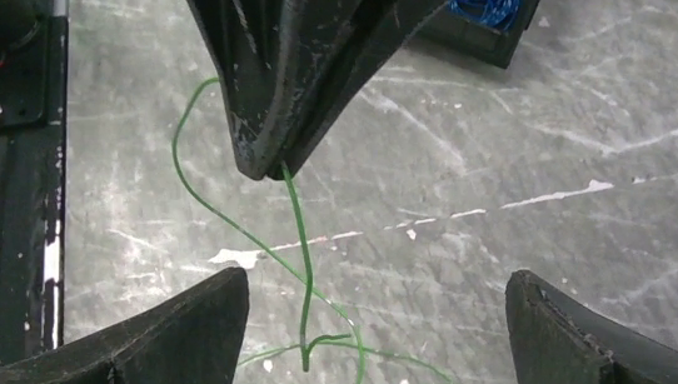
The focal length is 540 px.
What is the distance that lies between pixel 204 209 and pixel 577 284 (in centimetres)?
29.2

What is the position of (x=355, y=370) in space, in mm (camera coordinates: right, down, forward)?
(12, 124, 373)

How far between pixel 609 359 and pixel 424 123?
0.40m

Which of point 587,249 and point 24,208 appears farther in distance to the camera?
point 24,208

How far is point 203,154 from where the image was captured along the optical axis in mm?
454

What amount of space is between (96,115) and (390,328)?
0.977ft

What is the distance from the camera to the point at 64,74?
49.2cm

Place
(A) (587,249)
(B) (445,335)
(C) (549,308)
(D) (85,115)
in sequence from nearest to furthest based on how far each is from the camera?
(C) (549,308)
(B) (445,335)
(A) (587,249)
(D) (85,115)

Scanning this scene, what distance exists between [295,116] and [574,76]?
0.43m

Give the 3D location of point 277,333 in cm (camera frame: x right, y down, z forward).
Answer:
(-4.3, 10.0, 38.6)

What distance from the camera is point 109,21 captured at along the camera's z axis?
1.701 feet

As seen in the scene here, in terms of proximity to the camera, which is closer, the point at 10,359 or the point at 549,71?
the point at 10,359

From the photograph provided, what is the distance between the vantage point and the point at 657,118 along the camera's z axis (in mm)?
462

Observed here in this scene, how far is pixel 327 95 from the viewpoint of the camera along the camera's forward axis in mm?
130

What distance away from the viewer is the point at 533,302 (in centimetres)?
11.3

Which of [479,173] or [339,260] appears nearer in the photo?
[339,260]

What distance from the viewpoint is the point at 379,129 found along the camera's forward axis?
46.0 cm

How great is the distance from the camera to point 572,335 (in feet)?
0.29

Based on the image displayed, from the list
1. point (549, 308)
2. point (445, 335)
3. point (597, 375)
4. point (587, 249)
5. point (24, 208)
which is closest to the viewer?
point (597, 375)

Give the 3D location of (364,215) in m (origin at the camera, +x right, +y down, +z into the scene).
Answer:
(0.021, 0.019, 0.425)

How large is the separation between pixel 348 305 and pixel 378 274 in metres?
0.03

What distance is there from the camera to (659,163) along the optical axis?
441mm

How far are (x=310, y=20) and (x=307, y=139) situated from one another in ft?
0.14
